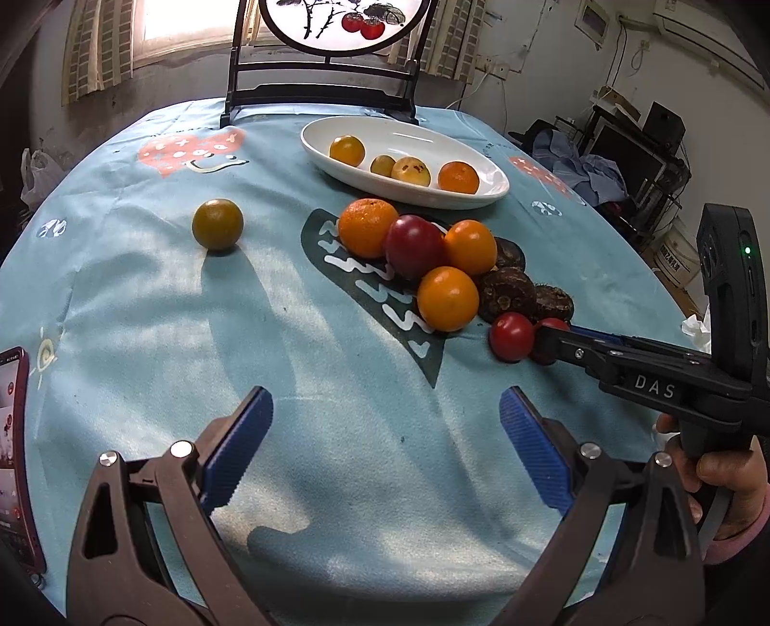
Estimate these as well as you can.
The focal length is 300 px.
If they were exactly equal in size, which would fill more of the frame: the orange located at (447, 294) or the small yellow fruit located at (410, 170)?
=> the orange
To set a cup down as far from the red tomato located at (511, 333) as possible, which side of the image should it go on, left or right?
=> left
